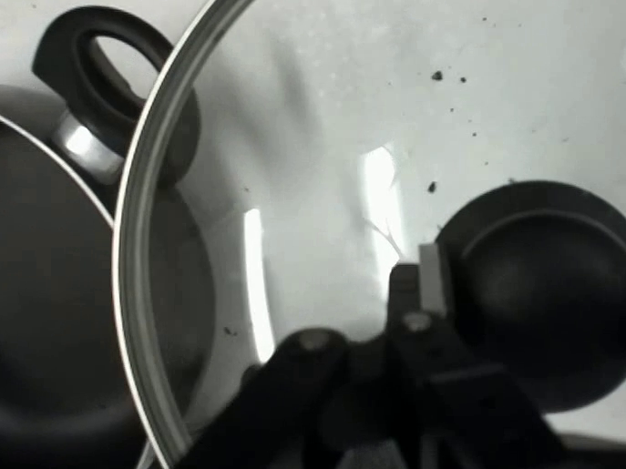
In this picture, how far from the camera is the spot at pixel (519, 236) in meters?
0.153m

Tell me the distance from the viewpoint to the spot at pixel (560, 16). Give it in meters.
0.332m

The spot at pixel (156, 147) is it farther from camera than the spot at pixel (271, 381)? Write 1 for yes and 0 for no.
1

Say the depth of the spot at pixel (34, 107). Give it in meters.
0.333m

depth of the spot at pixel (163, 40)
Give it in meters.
0.278m

